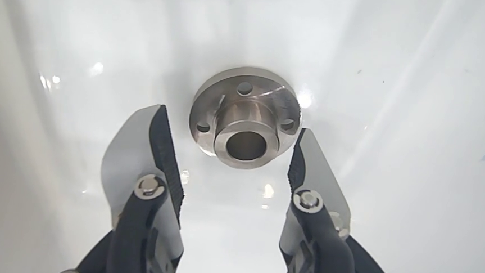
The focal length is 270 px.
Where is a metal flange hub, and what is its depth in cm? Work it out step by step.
Position in the image: (244, 124)
Opposite edges: (223, 163), (269, 70)
Apparent span = sqrt((269 - 223)^2 + (163 - 70)^2) = 104 px
True span: about 4.9 cm
Depth = focal length * true span / apparent span = 270 * 4.9 / 104 = 12.7 cm
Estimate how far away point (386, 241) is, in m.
0.23
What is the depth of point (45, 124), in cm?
14.6
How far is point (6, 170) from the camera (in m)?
0.15
